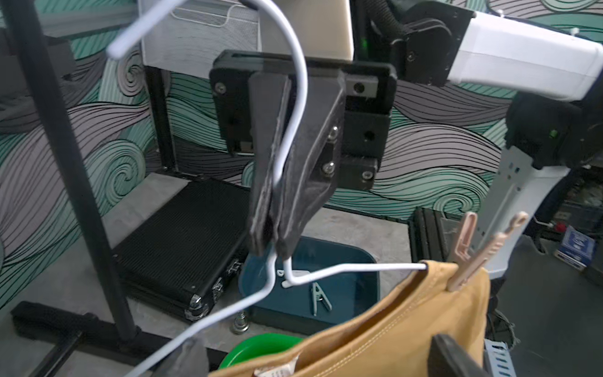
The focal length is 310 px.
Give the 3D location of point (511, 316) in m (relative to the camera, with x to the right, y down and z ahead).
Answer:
(0.408, 0.230, 0.594)

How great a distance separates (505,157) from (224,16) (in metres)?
0.561

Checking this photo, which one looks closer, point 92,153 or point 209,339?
point 209,339

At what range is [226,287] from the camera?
59.5cm

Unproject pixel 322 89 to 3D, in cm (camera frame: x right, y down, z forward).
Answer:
(1.0, -4.4, 14.5)

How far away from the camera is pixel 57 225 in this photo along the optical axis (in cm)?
64.4

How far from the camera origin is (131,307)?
0.565m

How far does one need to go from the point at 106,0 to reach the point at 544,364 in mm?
1041

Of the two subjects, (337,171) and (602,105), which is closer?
(337,171)

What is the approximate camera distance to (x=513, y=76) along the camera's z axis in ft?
0.917

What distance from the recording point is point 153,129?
85.8 centimetres

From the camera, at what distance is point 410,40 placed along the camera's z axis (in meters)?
0.230

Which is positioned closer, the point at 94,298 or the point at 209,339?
the point at 209,339

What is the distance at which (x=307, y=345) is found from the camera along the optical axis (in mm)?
196

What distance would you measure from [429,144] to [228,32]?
1.700ft

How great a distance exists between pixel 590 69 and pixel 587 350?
517 mm

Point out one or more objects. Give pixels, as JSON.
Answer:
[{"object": "white hanger", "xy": [301, 93]}]

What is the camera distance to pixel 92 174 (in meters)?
0.703
